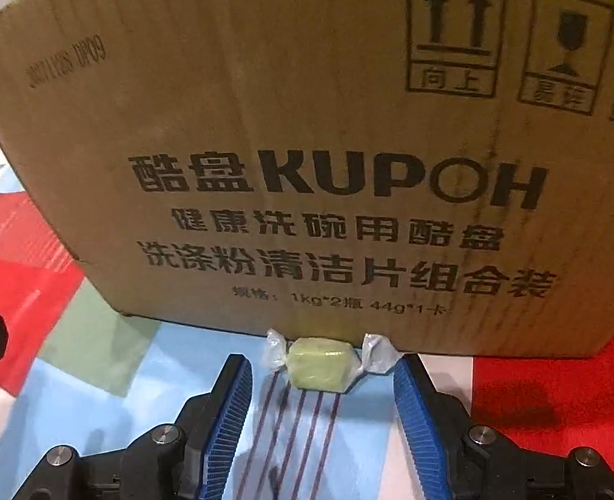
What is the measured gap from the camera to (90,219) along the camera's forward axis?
11.6 centimetres

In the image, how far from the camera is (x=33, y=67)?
71 mm

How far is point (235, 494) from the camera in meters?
0.11

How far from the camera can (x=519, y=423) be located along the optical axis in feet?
0.38

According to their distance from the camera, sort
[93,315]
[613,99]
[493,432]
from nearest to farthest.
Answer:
[613,99] < [493,432] < [93,315]

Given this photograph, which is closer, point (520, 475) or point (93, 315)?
point (520, 475)

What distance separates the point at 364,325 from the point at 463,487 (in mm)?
74

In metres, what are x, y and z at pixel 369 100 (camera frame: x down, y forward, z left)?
(-0.029, 0.067, -0.012)

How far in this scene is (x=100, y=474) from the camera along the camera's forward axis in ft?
0.21

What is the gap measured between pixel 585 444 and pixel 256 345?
146mm

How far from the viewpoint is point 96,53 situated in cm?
6.7

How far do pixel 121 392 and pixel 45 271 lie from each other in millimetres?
126

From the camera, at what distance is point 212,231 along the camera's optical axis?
10.7 cm

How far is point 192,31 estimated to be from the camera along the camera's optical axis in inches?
2.42

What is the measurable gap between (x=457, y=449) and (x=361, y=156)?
68 mm

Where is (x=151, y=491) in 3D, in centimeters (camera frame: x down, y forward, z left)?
(4.5, 5.6, 3.0)

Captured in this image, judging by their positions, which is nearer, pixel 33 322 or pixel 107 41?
pixel 107 41

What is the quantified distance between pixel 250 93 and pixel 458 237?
0.06 metres

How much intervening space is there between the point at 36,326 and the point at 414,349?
8.25 inches

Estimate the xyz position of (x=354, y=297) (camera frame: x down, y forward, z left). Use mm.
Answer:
(15, 118, -15)

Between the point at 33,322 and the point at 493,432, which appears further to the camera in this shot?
the point at 33,322

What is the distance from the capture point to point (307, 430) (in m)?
0.13

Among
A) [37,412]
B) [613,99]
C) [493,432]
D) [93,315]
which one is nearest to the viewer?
[613,99]
